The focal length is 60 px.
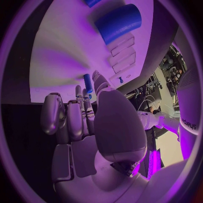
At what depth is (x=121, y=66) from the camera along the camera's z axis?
0.142 meters

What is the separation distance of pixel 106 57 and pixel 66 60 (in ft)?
0.284

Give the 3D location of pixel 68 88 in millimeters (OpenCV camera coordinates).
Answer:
(-105, -35, 173)

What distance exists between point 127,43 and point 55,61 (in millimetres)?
143

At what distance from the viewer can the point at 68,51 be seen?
77mm

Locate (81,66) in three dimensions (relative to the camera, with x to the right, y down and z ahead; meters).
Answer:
(-0.043, -0.066, 0.119)

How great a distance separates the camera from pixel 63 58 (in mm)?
82

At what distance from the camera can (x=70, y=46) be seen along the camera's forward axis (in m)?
0.070

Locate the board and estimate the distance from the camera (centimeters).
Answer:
[67,55], 8.3 centimeters

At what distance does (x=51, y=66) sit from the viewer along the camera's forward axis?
0.082 m

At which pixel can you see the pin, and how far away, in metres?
(87,83), 0.129 metres

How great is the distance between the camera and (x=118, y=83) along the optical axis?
0.899 feet

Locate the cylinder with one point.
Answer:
(118, 23)

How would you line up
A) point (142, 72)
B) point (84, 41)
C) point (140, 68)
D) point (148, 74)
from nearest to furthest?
1. point (84, 41)
2. point (140, 68)
3. point (142, 72)
4. point (148, 74)

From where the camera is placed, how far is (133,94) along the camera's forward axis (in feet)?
4.808

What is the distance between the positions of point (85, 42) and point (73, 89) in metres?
0.138

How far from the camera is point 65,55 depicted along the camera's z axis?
0.265 feet

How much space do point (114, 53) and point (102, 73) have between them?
76 millimetres

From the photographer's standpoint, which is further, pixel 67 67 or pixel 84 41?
pixel 67 67

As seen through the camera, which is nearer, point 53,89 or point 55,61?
point 55,61
